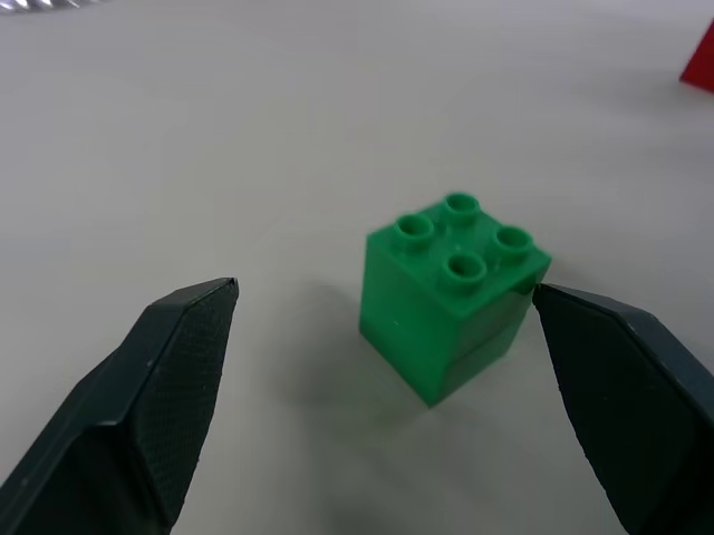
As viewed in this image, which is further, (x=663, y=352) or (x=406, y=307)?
(x=406, y=307)

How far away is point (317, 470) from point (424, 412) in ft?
0.100

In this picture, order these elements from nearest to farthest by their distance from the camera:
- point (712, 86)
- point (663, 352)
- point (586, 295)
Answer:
point (663, 352)
point (586, 295)
point (712, 86)

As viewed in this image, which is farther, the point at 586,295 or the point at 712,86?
the point at 712,86

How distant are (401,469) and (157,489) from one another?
0.054 meters

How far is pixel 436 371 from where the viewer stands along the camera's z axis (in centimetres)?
10.5

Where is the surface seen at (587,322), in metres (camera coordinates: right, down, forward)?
(0.043, 0.010, 0.081)

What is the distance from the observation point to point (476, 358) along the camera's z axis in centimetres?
11.0

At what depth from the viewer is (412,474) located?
98mm

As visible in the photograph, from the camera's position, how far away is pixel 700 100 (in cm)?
23.1

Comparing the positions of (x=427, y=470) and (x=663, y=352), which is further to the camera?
(x=427, y=470)

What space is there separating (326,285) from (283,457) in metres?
0.053

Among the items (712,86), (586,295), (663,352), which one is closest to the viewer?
(663,352)

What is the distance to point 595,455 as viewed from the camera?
74 mm

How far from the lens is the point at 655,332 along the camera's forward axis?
0.069 m

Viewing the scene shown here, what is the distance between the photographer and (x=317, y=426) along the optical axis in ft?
0.338

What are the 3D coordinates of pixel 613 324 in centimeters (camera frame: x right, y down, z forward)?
(4.2, 0.9, 7.2)

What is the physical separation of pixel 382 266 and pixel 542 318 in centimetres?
3.8

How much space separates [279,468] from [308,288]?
54 mm

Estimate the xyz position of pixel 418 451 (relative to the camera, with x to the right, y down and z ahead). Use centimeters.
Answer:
(1.4, 4.2, 10.1)

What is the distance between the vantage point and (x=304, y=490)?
0.298 ft

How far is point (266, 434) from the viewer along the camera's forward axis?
99 mm
